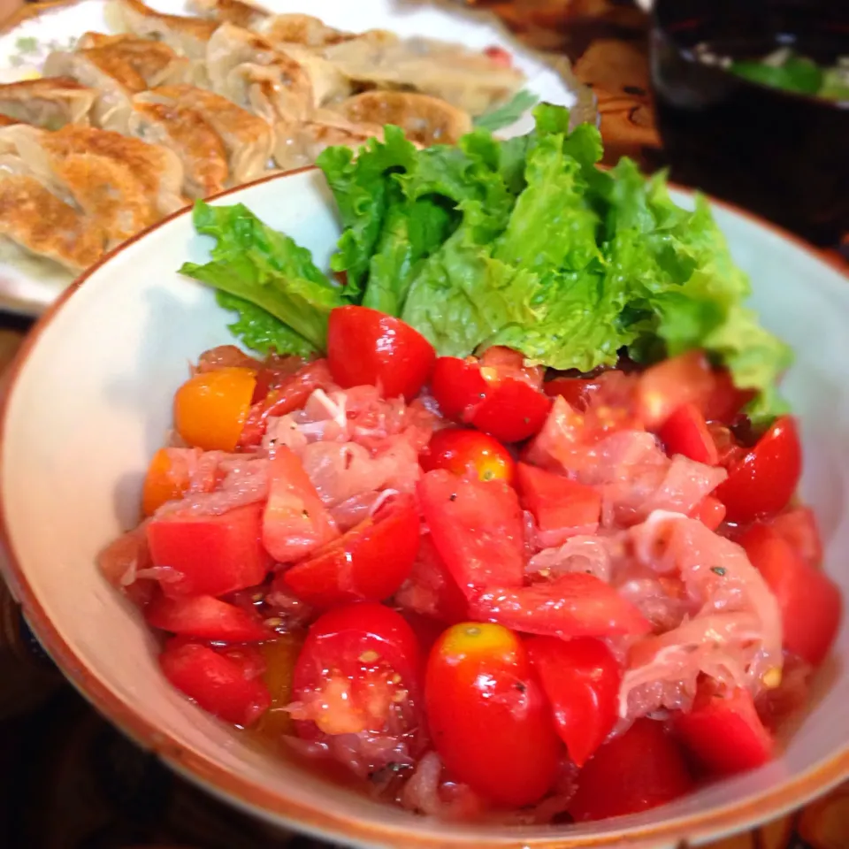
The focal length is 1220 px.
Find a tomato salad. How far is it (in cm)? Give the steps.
Position in the image: (484, 571)
Edges: (144, 518), (834, 624)
Apparent span = √((834 − 144)² + (624 − 518)²) = 698 px
Real span ≈ 14.1 cm
Depth = focal length × real span / apparent span = 1220 × 14.1 / 698 = 24.6 cm
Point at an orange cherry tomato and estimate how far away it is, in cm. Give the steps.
Position in the image: (214, 408)
Edges: (187, 442), (245, 369)
Apparent span = √((245 − 187)² + (442 − 369)²) = 93 px
Real span ≈ 2.1 cm
Depth = focal length × real span / apparent span = 1220 × 2.1 / 93 = 27.5 cm
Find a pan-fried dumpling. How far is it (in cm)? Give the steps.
Position in the image: (428, 70)
Edges: (325, 50), (518, 87)
Apparent span = √((518 − 325)² + (87 − 50)²) = 197 px
Real span ≈ 7.1 cm
Depth = focal length × real span / apparent span = 1220 × 7.1 / 197 = 44.0 cm
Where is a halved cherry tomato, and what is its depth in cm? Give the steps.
Position in the image: (490, 715)
Edges: (456, 626), (525, 803)
Apparent span = √((525 − 456)² + (803 − 626)²) = 190 px
Real span ≈ 3.5 cm
Depth = focal length × real span / apparent span = 1220 × 3.5 / 190 = 22.5 cm
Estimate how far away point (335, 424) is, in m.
0.27
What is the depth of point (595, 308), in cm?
28.9
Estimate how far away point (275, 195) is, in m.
0.30
